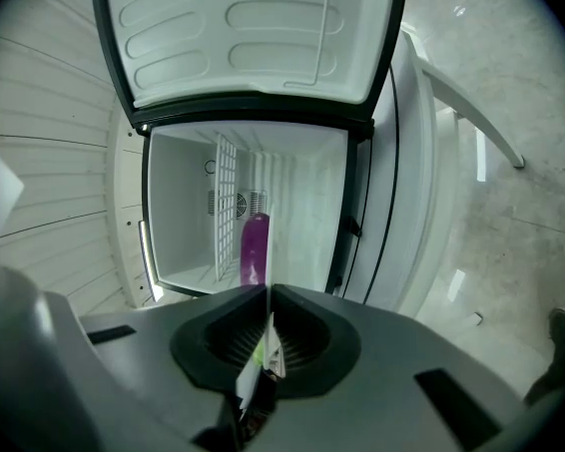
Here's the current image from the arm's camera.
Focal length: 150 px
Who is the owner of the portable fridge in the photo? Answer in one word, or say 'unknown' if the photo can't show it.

Unknown

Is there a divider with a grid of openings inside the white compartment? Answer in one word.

Yes

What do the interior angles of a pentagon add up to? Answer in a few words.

540 degrees

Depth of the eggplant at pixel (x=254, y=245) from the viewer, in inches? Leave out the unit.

6.1

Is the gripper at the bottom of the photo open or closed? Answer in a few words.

It looks closed

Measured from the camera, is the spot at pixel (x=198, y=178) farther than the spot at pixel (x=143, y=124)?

yes

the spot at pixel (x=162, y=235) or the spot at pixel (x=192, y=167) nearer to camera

spot at pixel (x=162, y=235)

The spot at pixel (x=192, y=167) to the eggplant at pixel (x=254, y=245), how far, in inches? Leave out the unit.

15.5

